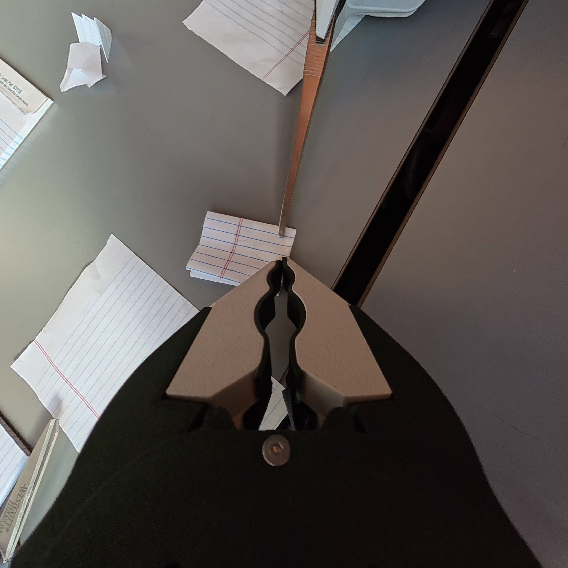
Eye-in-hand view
How much distance separates the camera from the small folded lined paper near column 239, row 249 (inches)? Just the number.
Answer: 6.4
How much distance separates the camera from the tweezers near column 304, row 123 (inches)? Just the number.
Answer: 5.9
How much distance separates the camera from the crumpled paper scrap near column 83, row 61 (inches)? Just the number.
Answer: 8.3
How much distance separates the camera from the point at column 473, row 187 (inches)? Just the number.
Answer: 5.5
How much distance separates the camera from the large lined sheet near column 101, row 338 (inches)? Just the number.
Answer: 6.8
How much distance separates the camera from the grey table near column 153, row 159 (inches)? Just the number.
Answer: 7.5
How far off is the white container near column 378, row 12 from whoever took this picture (inches)? Just the number.
Answer: 6.1
